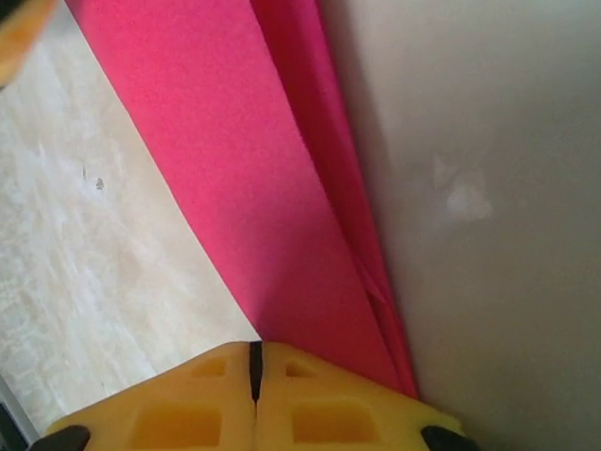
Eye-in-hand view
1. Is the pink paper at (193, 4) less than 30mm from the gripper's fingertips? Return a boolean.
False
